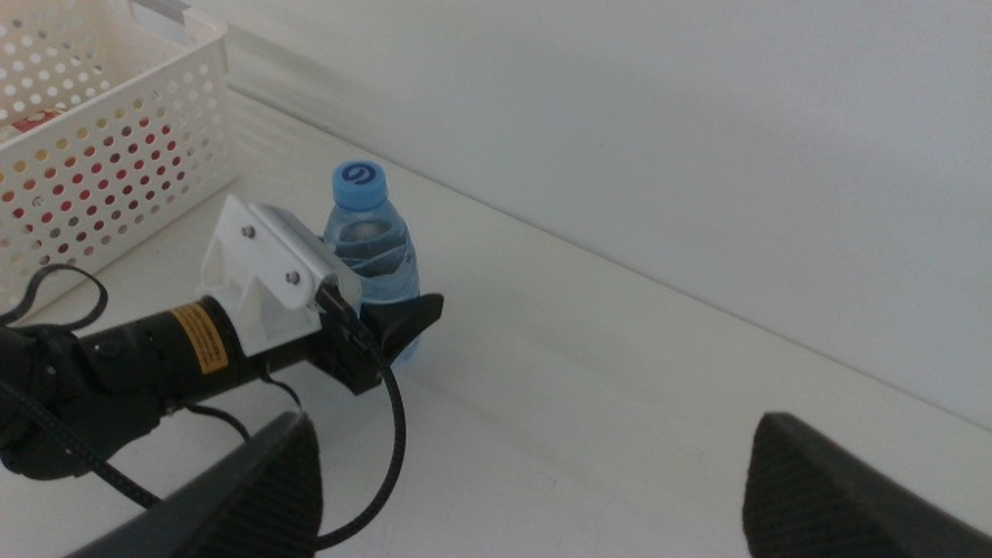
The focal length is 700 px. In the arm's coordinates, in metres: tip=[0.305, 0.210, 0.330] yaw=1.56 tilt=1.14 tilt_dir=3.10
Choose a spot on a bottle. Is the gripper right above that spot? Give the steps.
Bottle: pixel (366, 234)
Where the gripper would land: below the picture
Error right in the picture ≈ -0.074 m
Error up in the picture ≈ 0.251 m
Picture right, in the arm's axes = (cos(yaw), sin(yaw)) = (cos(1.56), sin(1.56)) = (0.011, 1.000)
Picture up, in the arm's axes = (-sin(yaw), cos(yaw)) = (-1.000, 0.011)
Move = error right × picture right + error up × picture up = -0.074 × (0.011, 1.000) + 0.251 × (-1.000, 0.011) = (-0.252, -0.071) m
New position = tip + move = (0.305, 0.210) + (-0.252, -0.071) = (0.053, 0.139) m
Distance to move = √((-0.252)² + (-0.071)²) = 0.262 m
Lined up (within 0.02 m)? 0.262 ≥ 0.02, so no
